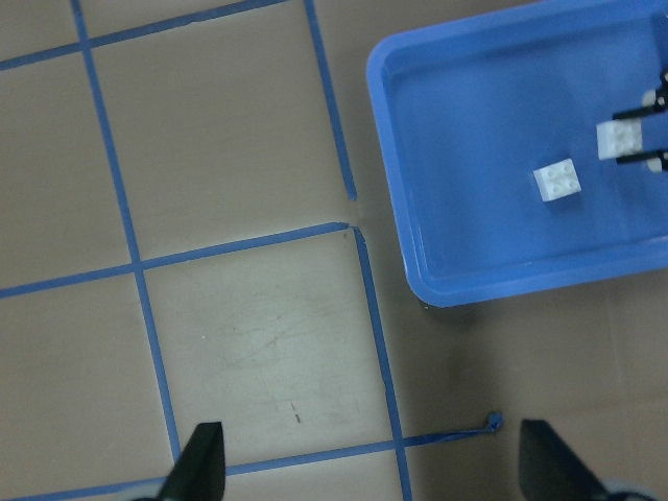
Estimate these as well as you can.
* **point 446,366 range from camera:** 20 inches
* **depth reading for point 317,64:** 20 inches
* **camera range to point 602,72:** 19 inches
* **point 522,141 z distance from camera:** 20 inches
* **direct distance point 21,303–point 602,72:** 26 inches
